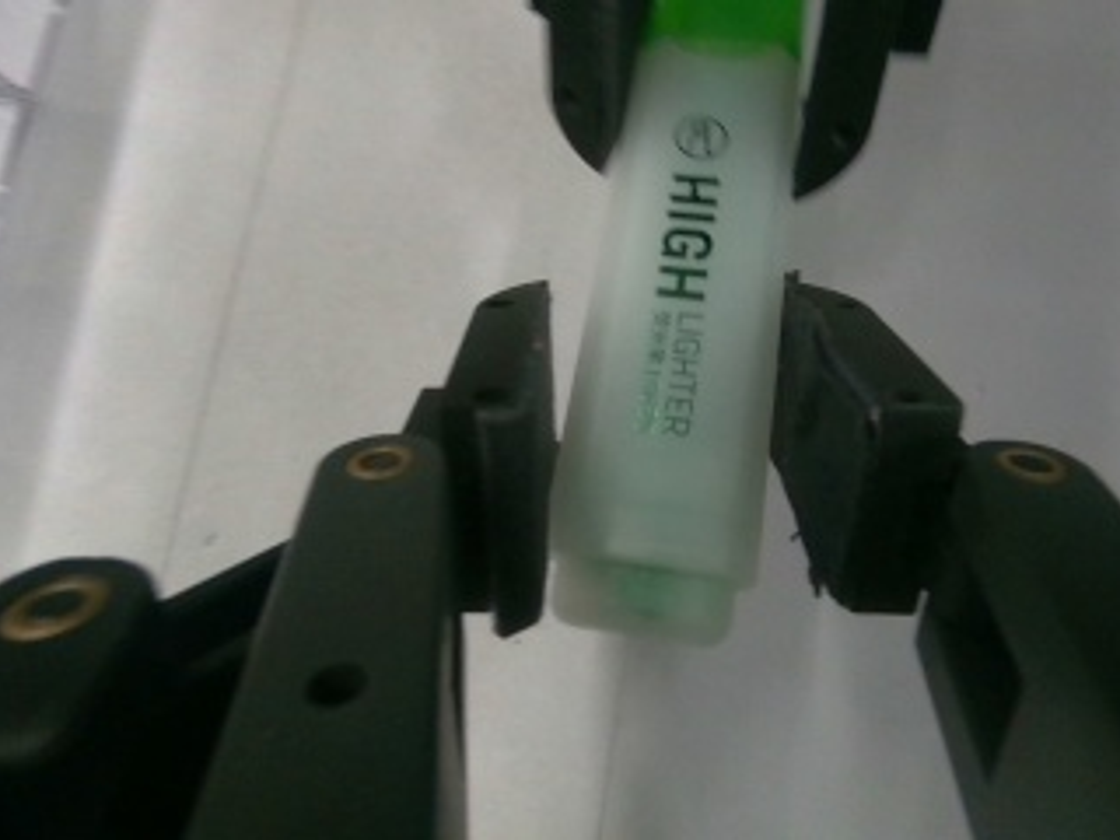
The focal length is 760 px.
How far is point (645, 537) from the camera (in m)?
0.077
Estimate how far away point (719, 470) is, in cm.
7.9
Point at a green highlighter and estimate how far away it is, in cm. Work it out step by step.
Position in the image: (659, 470)
Endpoints: (594, 308), (779, 324)
Size in the image = √((779 - 594)² + (324 - 308)²) = 186 px
True size ≈ 2.1 cm
Depth = focal length · true size / size in the image = 760 · 2.1 / 186 = 8.6 cm
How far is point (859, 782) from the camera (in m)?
0.125
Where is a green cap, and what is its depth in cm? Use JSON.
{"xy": [743, 33], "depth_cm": 9.6}
